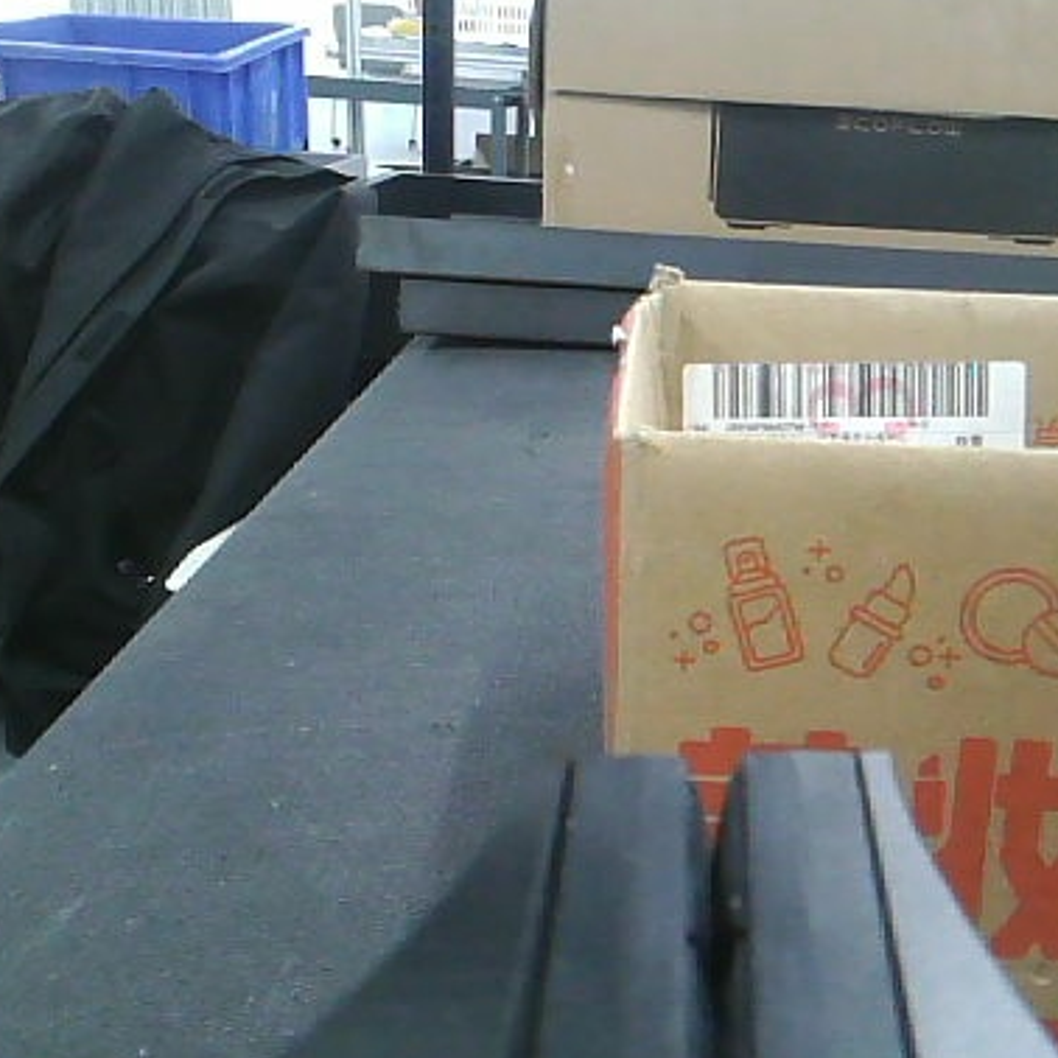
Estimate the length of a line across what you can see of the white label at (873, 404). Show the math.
Real size: about 10.4 cm
Opposite edges: (684, 404), (1025, 404)
Size in the image = 1025 - 684 = 341 px
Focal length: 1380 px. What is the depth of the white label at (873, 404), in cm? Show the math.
Depth = focal length * real size / size in the image = 1380 * 10.4 / 341 = 42.1 cm
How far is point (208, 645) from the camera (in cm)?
54.8
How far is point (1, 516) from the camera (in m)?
1.08
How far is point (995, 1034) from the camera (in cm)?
7.2
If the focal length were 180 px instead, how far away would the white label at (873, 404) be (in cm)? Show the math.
Depth = focal length * real size / size in the image = 180 * 10.4 / 341 = 5.5 cm
